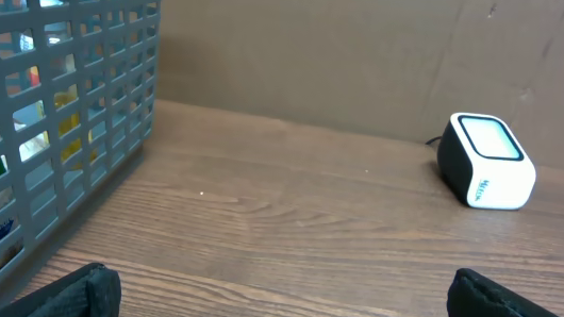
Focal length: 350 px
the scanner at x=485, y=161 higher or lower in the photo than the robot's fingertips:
higher
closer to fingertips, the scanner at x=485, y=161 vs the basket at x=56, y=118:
basket
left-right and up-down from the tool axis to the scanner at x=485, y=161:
right: 261 mm, down: 120 mm
